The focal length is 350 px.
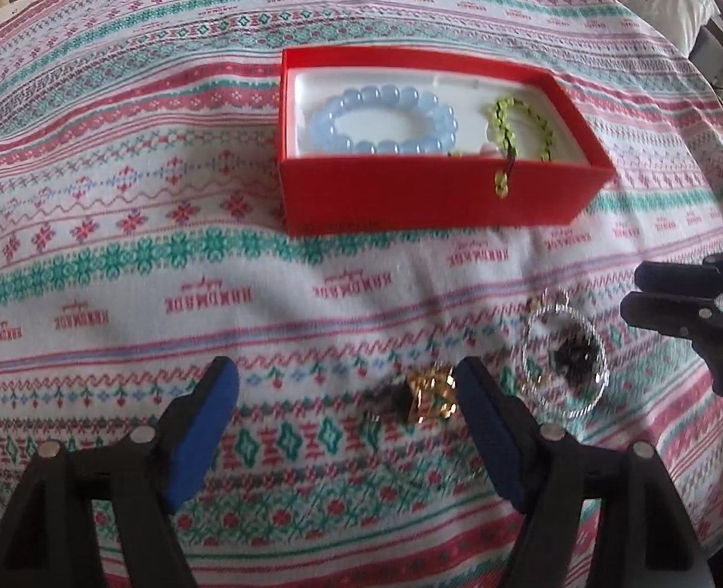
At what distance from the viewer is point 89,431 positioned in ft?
0.389

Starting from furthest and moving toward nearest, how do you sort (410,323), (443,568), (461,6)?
(461,6)
(410,323)
(443,568)

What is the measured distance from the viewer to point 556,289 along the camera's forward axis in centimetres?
18.6

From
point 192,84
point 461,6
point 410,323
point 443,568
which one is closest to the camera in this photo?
point 443,568

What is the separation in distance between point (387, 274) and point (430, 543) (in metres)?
0.129

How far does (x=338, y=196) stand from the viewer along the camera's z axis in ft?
0.495

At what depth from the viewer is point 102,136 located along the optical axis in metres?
0.167

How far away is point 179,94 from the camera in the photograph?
0.631 ft

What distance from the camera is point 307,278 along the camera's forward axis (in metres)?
0.168

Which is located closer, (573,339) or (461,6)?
(573,339)

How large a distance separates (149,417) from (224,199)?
11.3cm

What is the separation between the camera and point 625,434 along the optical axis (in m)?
0.145

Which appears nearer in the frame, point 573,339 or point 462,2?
point 573,339

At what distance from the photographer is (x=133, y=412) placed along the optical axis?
128 mm

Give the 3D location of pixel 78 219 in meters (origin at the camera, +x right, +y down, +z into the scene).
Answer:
(-0.153, -0.038, 0.142)

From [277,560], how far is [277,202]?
17.7 cm

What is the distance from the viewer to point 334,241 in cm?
17.9

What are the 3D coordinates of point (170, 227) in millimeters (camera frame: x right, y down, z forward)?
(-93, -32, 151)

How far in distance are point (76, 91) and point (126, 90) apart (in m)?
0.061

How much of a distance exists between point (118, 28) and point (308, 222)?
1.092 ft

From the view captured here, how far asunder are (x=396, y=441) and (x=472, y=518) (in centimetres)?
5.3

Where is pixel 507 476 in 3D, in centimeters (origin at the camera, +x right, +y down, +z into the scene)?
(3.5, 4.4, 7.1)

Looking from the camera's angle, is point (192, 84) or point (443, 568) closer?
point (443, 568)
